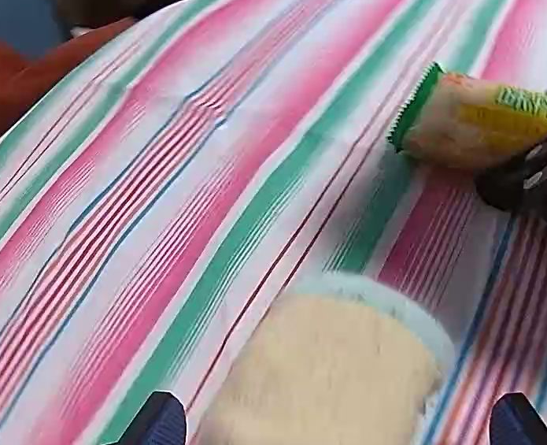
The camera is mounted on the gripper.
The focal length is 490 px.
How much further from the lens than the cream rolled sock at <323, 423> is the spot at pixel <344, 83>? A rough figure will do.
=> 14 cm
What's the camera depth reading for the spot at pixel <216, 78>? A rough figure will do.
=> 27 cm
Between the spot at pixel <482, 388> and the spot at pixel <94, 191>, which is at greater depth?
=> The spot at pixel <94, 191>
